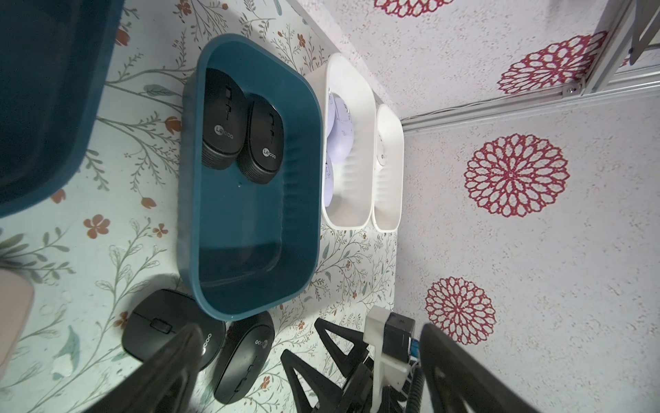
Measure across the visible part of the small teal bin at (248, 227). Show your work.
True size ≈ 24.6 cm
Edge pixels: (245, 317), (256, 44)
Size in pixels = √((256 - 245)² + (317 - 44)²) = 273 px
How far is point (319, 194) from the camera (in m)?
0.298
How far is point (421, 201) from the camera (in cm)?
76.2
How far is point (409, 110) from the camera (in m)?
0.727
